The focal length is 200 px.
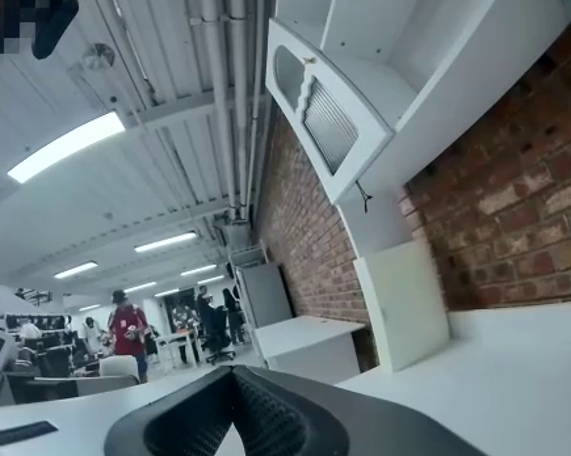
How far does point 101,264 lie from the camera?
9.212ft

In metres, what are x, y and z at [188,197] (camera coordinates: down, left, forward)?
(-0.507, 1.426, 2.763)

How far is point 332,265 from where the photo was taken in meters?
1.348

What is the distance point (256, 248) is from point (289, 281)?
94.5 cm

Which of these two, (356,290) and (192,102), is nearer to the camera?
(356,290)

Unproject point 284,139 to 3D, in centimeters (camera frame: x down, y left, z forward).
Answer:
(-71.2, -0.6, 159.2)

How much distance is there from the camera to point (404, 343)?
44.8 centimetres

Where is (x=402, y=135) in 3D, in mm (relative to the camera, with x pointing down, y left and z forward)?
(-191, -239, 386)

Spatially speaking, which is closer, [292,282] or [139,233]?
[292,282]

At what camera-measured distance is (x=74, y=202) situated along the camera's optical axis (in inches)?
67.20

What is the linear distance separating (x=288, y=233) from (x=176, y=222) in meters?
1.932

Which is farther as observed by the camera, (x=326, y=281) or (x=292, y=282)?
(x=292, y=282)

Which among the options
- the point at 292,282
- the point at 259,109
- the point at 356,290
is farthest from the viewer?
the point at 292,282

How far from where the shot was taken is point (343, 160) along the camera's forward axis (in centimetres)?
54.4

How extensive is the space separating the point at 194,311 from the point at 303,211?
281.5 centimetres

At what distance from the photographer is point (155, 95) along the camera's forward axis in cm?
136.7

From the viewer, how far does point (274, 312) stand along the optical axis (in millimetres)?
2298

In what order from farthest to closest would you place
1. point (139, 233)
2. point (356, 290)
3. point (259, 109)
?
1. point (139, 233)
2. point (259, 109)
3. point (356, 290)

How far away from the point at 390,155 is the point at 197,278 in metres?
3.586

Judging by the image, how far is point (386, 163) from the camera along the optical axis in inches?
18.78

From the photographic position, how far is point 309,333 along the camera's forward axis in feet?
3.876

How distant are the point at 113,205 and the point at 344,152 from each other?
2.966 m

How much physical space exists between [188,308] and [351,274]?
3095 millimetres
